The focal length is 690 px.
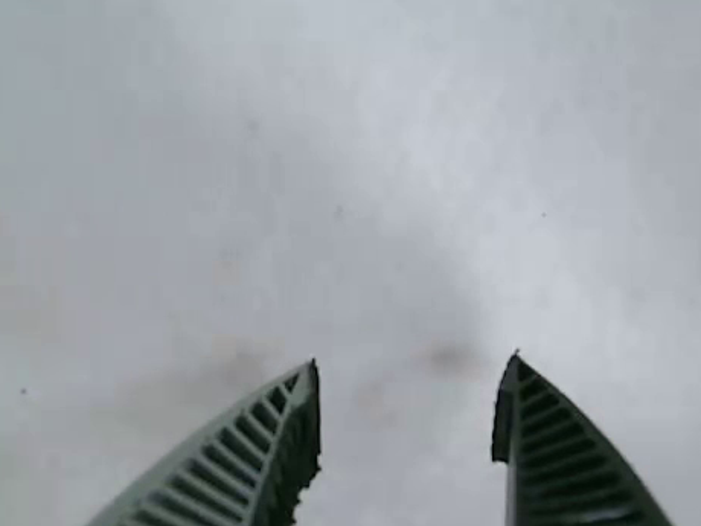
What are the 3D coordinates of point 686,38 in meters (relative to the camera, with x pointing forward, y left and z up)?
(0.146, -0.071, 0.047)

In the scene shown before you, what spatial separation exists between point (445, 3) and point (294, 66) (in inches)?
1.33

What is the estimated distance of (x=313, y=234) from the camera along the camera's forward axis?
0.140 metres

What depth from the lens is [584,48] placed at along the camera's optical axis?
0.473 feet

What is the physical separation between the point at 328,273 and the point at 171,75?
50 mm

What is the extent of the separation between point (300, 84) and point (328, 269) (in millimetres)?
38

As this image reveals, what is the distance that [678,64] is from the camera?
0.478 feet

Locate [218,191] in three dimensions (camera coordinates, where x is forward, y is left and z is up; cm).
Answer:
(13.9, 2.6, 1.4)

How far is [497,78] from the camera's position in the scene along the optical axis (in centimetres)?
14.3

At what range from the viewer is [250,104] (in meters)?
0.139

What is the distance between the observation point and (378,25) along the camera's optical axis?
141mm

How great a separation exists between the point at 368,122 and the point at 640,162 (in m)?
0.059

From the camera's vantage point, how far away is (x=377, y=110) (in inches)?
5.55

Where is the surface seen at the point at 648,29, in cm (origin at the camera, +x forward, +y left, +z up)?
(14.5, -6.3, 4.9)

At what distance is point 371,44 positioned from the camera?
141 millimetres

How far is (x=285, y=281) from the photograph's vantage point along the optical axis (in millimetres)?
139
